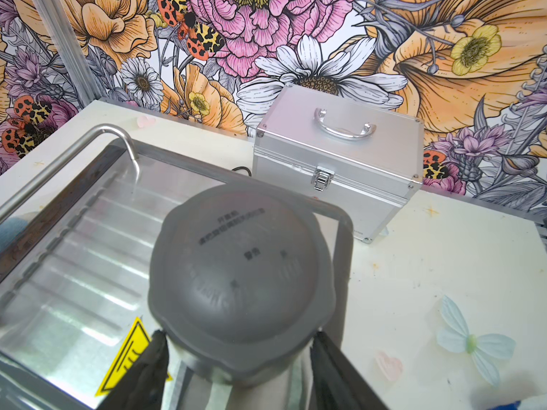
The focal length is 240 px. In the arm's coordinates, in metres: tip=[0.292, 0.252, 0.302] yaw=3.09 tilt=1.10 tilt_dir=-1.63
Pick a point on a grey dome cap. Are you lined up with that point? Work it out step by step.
Grey dome cap: at (237, 276)
Spot straight below the gripper: (238, 381)
Gap right in the picture ≈ -0.002 m
Gap up in the picture ≈ 0.017 m
Picture right, in the arm's axes = (cos(yaw), sin(yaw)) = (cos(3.09), sin(3.09)) = (-0.999, 0.052)
Picture up, in the arm's axes = (-sin(yaw), cos(yaw)) = (-0.052, -0.999)
Move = gap right · picture right + gap up · picture up = -0.002 · (-0.999, 0.052) + 0.017 · (-0.052, -0.999) = (0.001, -0.017) m
Target = tip + move = (0.292, 0.252) + (0.001, -0.017) = (0.293, 0.235) m
Length of the move = √(0.001² + (-0.017)²) = 0.017 m
Lined up (within 0.02 m)? 0.017 < 0.02, so yes
